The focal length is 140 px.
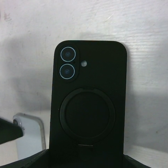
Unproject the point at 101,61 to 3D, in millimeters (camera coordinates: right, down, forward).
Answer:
(16, -21, 126)

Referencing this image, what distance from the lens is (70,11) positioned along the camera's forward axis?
140 mm

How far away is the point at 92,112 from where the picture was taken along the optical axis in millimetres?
129

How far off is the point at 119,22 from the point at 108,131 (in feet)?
0.327

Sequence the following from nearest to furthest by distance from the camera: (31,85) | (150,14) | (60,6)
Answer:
(150,14) < (60,6) < (31,85)

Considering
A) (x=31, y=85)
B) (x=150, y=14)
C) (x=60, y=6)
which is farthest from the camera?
(x=31, y=85)

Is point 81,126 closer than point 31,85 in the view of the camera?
Yes

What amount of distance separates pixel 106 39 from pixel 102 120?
77mm

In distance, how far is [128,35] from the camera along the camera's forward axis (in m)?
0.123

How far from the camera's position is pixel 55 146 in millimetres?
128

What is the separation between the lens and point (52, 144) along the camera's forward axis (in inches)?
5.05

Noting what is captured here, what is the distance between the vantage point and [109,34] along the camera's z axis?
13.0 centimetres

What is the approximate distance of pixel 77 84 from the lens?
128 millimetres

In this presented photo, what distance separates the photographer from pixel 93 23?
0.133m

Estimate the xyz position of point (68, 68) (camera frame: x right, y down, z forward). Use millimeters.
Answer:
(-14, -14, 128)

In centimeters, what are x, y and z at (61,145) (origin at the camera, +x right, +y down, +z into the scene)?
(-2.1, 5.7, 12.8)

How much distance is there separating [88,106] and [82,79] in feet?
0.085

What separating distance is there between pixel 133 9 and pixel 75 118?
4.29 inches

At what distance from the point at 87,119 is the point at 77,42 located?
7.3cm

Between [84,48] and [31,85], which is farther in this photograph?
[31,85]

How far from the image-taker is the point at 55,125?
131 mm

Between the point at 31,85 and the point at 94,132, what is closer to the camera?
the point at 94,132
